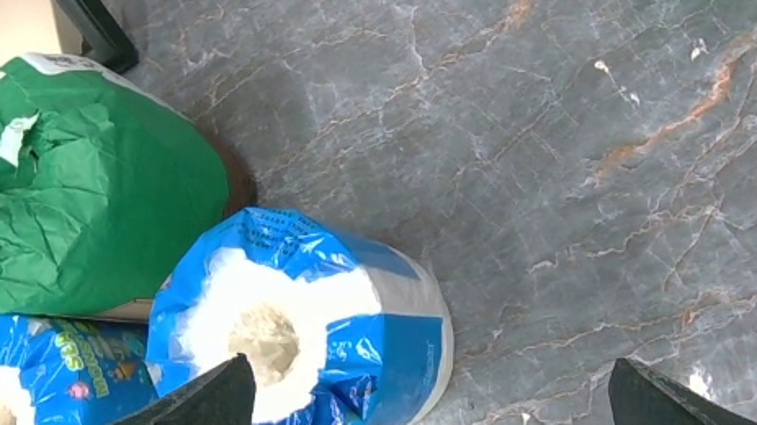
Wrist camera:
If we only count the gripper's forward direction, how far is the green roll at (79, 185) from the fingertips?
a: 5 cm b: 3 cm c: 13 cm d: 8 cm
c

In this picture, the green roll at (79, 185) is left of the gripper or right?
a: left b: right
a

